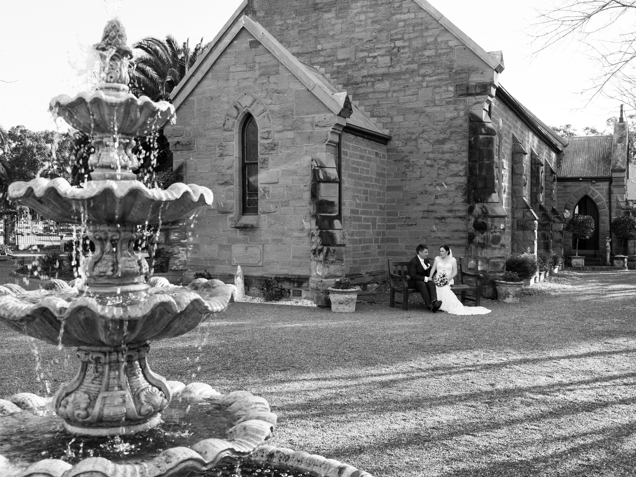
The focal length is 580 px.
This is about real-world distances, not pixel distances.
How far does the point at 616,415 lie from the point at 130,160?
5.31m

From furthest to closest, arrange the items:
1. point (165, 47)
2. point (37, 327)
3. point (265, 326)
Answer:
point (165, 47) → point (265, 326) → point (37, 327)

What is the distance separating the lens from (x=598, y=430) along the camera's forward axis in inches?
215

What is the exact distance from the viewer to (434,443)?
513 cm

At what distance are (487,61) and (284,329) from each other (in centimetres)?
962

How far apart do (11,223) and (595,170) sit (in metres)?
35.5

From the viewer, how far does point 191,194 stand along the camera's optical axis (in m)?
3.80

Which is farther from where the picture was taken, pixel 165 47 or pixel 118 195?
pixel 165 47

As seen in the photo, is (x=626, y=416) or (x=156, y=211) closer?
(x=156, y=211)

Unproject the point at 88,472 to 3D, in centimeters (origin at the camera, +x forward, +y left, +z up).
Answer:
(296, 117, -120)

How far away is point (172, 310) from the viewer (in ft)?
11.5

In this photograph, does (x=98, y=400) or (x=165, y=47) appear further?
(x=165, y=47)

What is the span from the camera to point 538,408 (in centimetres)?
611

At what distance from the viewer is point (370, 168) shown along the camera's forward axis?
15936mm

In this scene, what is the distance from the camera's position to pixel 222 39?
48.0 ft

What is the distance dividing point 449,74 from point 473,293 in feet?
19.9

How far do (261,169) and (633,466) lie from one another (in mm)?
10845

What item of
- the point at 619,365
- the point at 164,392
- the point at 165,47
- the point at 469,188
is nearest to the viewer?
the point at 164,392

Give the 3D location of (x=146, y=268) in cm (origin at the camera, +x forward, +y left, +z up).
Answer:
(430, 127, -22)

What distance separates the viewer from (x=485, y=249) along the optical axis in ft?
49.7

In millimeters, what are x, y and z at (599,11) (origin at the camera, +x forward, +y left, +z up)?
(9937, -4853, 3920)

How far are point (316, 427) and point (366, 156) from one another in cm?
1103

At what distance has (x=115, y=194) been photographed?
3.51 m
